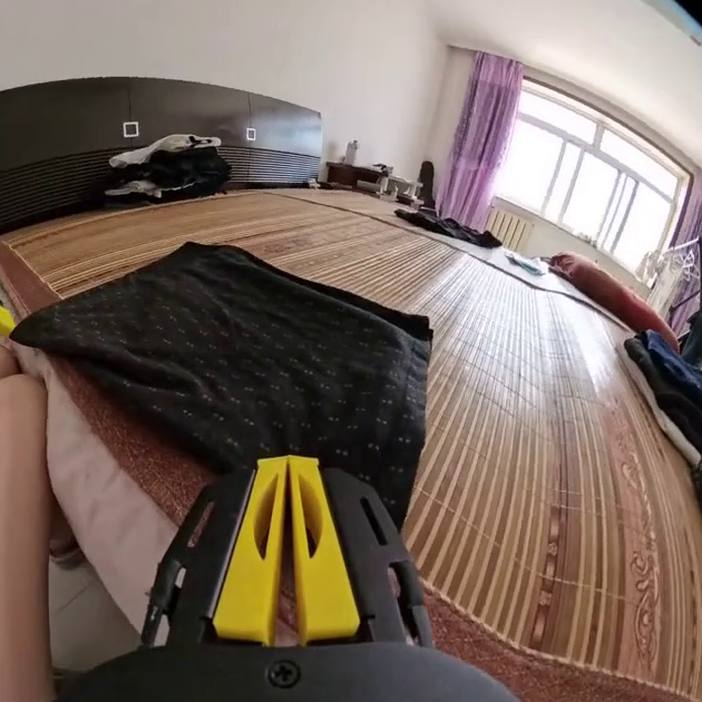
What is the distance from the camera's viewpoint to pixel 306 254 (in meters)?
0.649

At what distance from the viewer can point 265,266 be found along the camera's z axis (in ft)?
1.551

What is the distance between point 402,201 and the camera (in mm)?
2798

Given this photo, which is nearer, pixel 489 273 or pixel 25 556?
pixel 25 556

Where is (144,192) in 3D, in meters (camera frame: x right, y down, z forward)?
(-0.741, -0.662, 0.987)

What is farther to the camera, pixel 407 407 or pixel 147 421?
pixel 407 407

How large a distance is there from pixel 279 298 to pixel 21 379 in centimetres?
32.5

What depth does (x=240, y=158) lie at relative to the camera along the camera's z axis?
65.48 inches

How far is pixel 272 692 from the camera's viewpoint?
0.029 metres

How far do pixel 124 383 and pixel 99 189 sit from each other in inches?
55.58

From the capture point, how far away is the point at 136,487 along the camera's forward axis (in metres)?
0.172

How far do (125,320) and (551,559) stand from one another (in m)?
0.483

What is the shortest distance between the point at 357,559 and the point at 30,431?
0.329 meters

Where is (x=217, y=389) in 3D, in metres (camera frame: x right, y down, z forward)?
(-0.110, 0.030, 0.244)

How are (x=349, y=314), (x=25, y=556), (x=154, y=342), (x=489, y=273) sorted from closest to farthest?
1. (x=25, y=556)
2. (x=154, y=342)
3. (x=349, y=314)
4. (x=489, y=273)

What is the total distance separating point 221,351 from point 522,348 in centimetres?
49.2

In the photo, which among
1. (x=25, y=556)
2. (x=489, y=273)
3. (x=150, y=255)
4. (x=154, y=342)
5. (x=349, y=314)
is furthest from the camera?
(x=489, y=273)

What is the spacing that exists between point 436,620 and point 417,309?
44.9 cm

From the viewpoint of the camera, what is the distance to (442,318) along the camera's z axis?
531 millimetres

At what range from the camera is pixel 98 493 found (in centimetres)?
17.2

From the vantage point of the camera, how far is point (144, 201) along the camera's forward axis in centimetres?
97.9

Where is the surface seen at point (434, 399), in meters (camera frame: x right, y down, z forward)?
(0.088, 0.048, 0.329)

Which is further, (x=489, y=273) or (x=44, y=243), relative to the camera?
(x=489, y=273)
